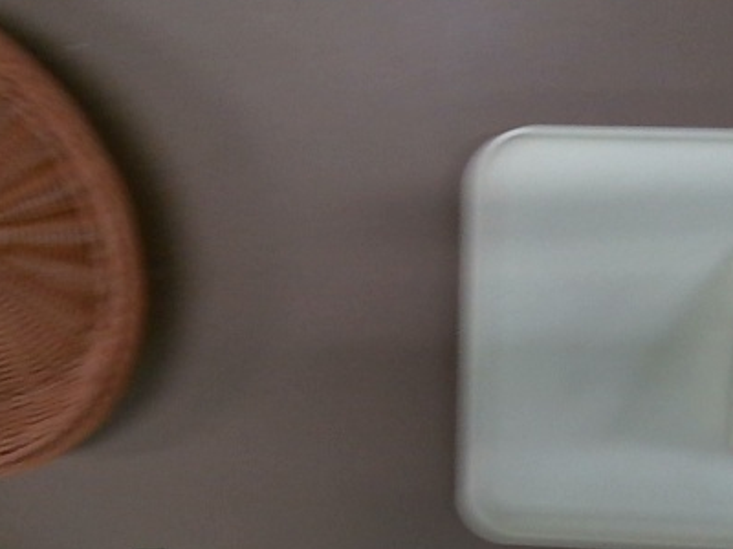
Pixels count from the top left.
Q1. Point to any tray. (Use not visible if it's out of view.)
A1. x=581, y=344

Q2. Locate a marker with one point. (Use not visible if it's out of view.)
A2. not visible

